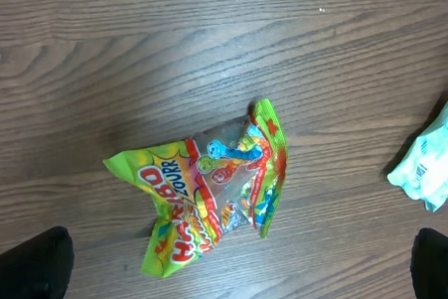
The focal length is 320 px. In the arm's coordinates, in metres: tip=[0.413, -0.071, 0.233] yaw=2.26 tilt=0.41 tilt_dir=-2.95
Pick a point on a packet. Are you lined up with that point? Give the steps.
Packet: at (447, 150)
Where the gripper would land: (192, 146)
Error right in the image ≈ 0.280 m
Error up in the image ≈ -0.012 m
Image right, in the arm's axes = (cos(yaw), sin(yaw)) = (cos(2.26), sin(2.26)) = (-0.636, 0.772)
Image up, in the arm's axes = (-sin(yaw), cos(yaw)) = (-0.772, -0.636)
Move = error right × image right + error up × image up = 0.280 × (-0.636, 0.772) + (-0.012) × (-0.772, -0.636) = (-0.169, 0.224) m
Target = tip + move = (0.413, -0.071) + (-0.169, 0.224) = (0.244, 0.153) m
Length of the move = √((-0.169)² + 0.224²) = 0.281 m
Lined up (within 0.02 m)? 0.281 ≥ 0.02, so no
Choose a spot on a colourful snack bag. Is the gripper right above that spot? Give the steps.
Colourful snack bag: at (211, 176)
Where the gripper would land: (192, 146)
Error right in the image ≈ 0.016 m
Error up in the image ≈ -0.025 m
Image right, in the arm's axes = (cos(yaw), sin(yaw)) = (cos(2.26), sin(2.26)) = (-0.636, 0.772)
Image up, in the arm's axes = (-sin(yaw), cos(yaw)) = (-0.772, -0.636)
Move = error right × image right + error up × image up = 0.016 × (-0.636, 0.772) + (-0.025) × (-0.772, -0.636) = (0.009, 0.028) m
Target = tip + move = (0.413, -0.071) + (0.009, 0.028) = (0.422, -0.043) m
Length of the move = √(0.009² + 0.028²) = 0.029 m
Lined up (within 0.02 m)? 0.029 ≥ 0.02, so no
